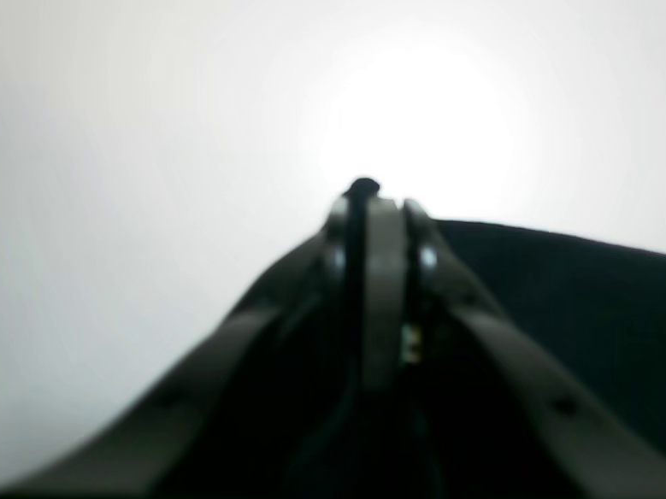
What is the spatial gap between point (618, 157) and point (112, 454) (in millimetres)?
141

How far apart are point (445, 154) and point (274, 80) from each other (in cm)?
5.3

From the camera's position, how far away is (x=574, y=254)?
12.8 centimetres

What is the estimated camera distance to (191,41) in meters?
0.136

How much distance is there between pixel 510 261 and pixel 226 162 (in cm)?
8.4

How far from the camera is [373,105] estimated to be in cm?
13.3

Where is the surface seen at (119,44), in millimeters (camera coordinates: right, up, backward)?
(-60, 58, -137)

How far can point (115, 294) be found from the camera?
128 mm

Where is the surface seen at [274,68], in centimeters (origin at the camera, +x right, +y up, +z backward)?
(-1.6, 5.2, -13.5)

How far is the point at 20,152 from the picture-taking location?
0.133 m

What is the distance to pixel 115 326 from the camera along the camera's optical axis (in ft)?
0.415

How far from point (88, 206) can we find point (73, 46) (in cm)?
4.7

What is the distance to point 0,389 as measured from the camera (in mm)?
125

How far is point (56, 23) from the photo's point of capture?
0.452ft

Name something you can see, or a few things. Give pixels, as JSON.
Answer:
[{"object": "t-shirt", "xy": [664, 329]}]
